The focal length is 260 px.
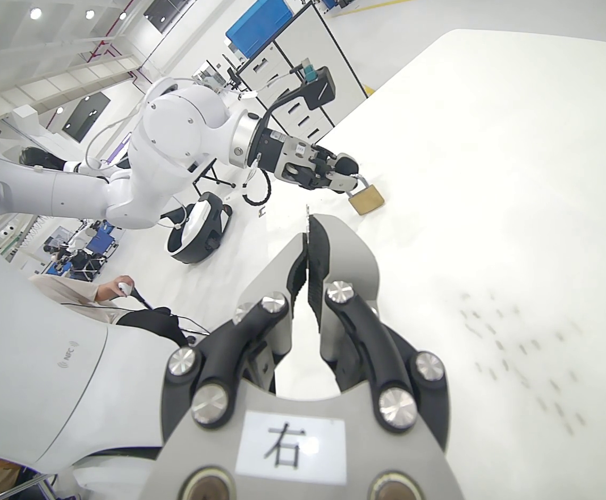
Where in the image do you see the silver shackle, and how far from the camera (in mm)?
(359, 178), 375 mm

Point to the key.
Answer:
[306,215]

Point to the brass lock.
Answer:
[368, 198]

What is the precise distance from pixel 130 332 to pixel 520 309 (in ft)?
1.751

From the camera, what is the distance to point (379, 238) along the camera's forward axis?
349 millimetres

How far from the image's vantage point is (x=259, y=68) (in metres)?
1.661

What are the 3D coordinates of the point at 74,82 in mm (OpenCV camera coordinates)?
(-4269, -3117, 4209)

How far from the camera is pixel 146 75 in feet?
16.138

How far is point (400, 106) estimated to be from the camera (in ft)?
1.592

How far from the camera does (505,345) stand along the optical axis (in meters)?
0.203

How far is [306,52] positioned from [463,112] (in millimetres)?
1733

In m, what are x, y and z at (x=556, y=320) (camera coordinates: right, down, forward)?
(0.192, 0.054, 0.188)

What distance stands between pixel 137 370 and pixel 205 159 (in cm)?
34.4

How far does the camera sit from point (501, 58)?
0.364 metres

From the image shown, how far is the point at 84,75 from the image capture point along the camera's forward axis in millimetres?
4326

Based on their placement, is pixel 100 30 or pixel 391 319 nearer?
pixel 391 319

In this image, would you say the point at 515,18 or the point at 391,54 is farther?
the point at 391,54

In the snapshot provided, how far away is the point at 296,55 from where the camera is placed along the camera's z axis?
1.642 metres

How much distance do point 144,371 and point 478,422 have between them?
1.444 feet

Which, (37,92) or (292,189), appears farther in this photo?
(37,92)
